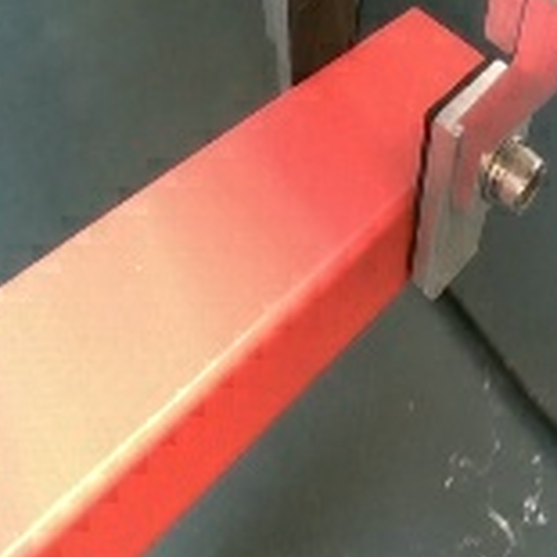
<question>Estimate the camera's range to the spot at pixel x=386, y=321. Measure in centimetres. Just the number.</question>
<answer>27.7</answer>
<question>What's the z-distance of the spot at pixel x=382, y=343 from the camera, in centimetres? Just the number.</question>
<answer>27.0</answer>
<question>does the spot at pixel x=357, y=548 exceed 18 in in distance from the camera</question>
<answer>No.</answer>
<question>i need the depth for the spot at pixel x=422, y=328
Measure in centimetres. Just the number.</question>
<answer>27.3</answer>
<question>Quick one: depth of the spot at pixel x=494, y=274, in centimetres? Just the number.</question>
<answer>25.6</answer>
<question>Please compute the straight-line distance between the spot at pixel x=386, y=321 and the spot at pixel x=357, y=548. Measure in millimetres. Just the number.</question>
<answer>87</answer>
